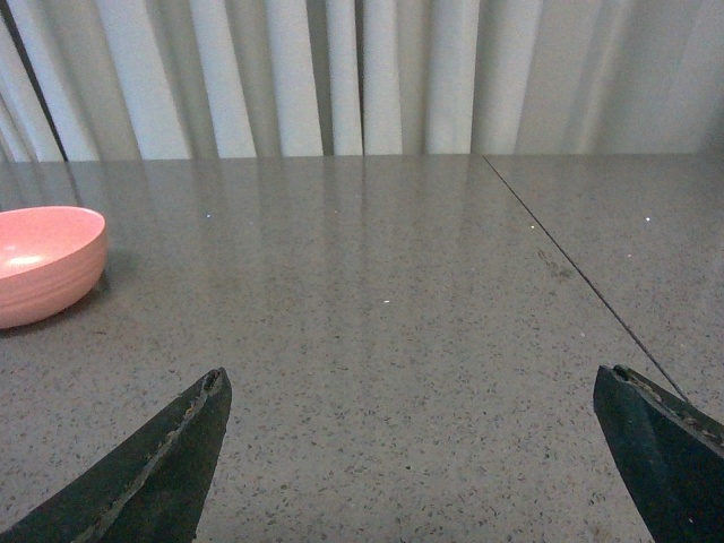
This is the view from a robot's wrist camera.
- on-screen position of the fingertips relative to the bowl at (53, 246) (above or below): below
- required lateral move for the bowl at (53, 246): left
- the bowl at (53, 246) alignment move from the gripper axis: left by 28 centimetres, then down by 10 centimetres
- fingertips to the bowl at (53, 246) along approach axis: 27 centimetres
